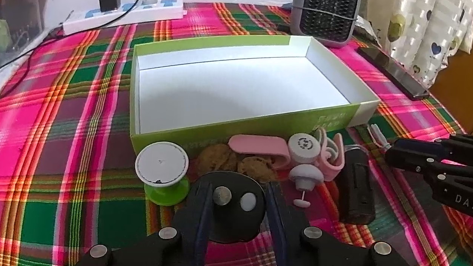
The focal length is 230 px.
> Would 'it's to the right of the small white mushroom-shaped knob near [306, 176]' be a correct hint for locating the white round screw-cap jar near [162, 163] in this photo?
no
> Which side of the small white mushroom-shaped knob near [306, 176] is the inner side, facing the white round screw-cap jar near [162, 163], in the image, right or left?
left
